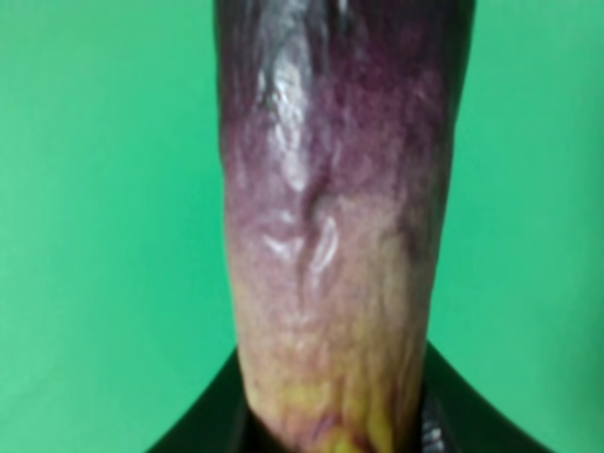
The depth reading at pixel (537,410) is 25.2 cm.
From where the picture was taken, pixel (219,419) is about 7.6 cm away.
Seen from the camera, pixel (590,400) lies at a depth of 25.0 cm.
